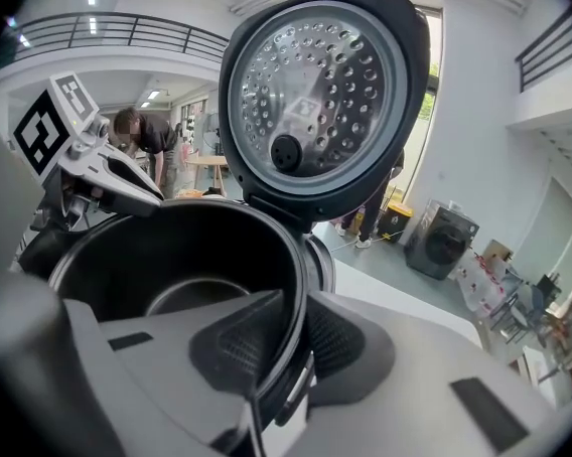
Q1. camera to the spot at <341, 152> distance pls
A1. About 13 cm.

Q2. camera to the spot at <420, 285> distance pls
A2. About 130 cm.

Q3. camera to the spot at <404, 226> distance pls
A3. About 178 cm.

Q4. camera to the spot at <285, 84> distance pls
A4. About 13 cm.

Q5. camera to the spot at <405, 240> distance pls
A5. About 191 cm.

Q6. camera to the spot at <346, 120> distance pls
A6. About 11 cm.

